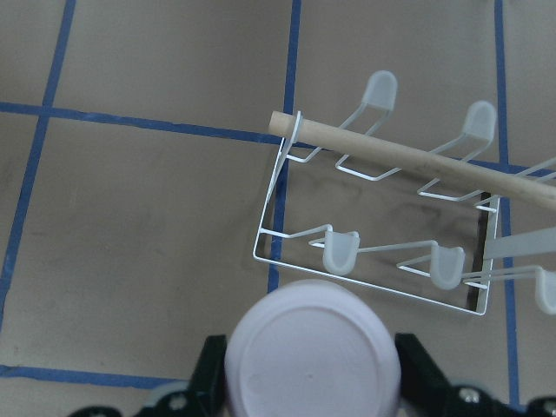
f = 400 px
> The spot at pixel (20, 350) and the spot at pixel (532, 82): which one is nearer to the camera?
spot at pixel (20, 350)
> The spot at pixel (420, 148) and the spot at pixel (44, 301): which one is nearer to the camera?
spot at pixel (44, 301)
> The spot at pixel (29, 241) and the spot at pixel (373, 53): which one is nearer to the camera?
spot at pixel (29, 241)
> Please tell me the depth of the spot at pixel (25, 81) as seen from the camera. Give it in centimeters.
39.7
